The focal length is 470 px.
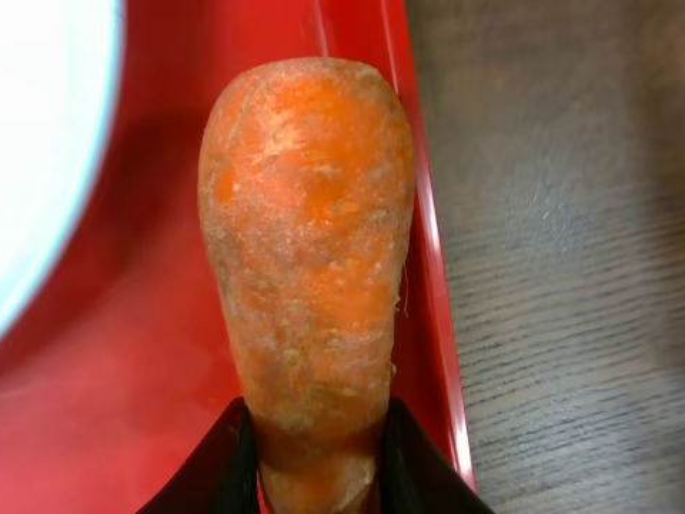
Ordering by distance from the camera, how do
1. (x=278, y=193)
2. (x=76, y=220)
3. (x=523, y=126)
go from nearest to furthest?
(x=278, y=193) < (x=76, y=220) < (x=523, y=126)

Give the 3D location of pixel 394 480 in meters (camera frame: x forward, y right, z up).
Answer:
(0.074, 0.008, -0.036)

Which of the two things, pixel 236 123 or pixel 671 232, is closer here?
pixel 236 123

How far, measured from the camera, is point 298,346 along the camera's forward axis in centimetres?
7.5

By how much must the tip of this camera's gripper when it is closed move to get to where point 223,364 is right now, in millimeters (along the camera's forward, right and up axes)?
(16, -24, 8)

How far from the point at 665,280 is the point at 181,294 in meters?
0.134

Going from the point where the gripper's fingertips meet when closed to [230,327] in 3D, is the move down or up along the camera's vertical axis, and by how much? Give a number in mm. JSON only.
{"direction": "up", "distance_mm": 22}

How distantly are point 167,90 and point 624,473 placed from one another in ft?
0.538

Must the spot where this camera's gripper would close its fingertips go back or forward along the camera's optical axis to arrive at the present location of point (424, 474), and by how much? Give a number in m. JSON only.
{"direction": "back", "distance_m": 0.031}

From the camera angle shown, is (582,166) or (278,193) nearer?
(278,193)

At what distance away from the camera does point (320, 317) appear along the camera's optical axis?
7.3 centimetres

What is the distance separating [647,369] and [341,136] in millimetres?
124

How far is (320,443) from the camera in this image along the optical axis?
8.0cm

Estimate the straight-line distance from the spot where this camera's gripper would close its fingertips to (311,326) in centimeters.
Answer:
3.2

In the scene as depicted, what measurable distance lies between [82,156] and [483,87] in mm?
98

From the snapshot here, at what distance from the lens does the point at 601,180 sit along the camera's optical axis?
0.129 meters

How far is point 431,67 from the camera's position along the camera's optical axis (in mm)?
117

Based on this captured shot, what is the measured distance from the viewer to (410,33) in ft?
0.378

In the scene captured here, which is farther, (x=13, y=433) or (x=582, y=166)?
(x=582, y=166)

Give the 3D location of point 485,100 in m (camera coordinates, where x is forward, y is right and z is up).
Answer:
(0.121, 0.037, 0.040)

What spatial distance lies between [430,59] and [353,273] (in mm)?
72

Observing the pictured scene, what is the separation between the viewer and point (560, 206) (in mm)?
127

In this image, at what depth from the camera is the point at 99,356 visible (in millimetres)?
106

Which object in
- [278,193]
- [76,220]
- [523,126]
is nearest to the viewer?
[278,193]

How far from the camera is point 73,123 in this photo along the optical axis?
0.319 feet

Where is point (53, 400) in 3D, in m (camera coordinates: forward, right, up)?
(0.105, -0.068, -0.034)

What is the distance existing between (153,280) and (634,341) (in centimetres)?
13.3
